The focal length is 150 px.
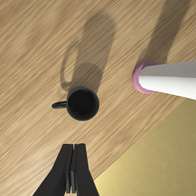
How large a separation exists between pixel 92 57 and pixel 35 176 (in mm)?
377

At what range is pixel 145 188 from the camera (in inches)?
63.39

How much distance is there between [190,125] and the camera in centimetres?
159.8

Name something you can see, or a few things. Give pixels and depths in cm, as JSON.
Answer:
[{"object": "mug", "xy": [80, 103], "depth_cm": 42.2}]

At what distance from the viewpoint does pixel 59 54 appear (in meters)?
0.40

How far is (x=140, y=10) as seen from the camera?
42.1cm

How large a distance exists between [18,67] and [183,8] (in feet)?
1.57

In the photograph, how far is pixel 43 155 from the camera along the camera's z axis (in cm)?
42.7

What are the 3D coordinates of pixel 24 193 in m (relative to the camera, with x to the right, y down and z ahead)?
(-0.216, 0.279, 0.433)

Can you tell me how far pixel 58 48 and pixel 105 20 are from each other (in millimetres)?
144

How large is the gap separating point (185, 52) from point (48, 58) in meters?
0.39

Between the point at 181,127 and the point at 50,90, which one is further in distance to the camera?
the point at 181,127

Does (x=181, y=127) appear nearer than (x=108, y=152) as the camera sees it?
No

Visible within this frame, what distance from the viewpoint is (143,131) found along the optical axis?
1.556 ft

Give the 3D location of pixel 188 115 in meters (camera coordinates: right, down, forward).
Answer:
(0.891, 0.176, 1.577)

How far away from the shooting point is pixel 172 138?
5.194ft

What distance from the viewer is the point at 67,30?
393 mm
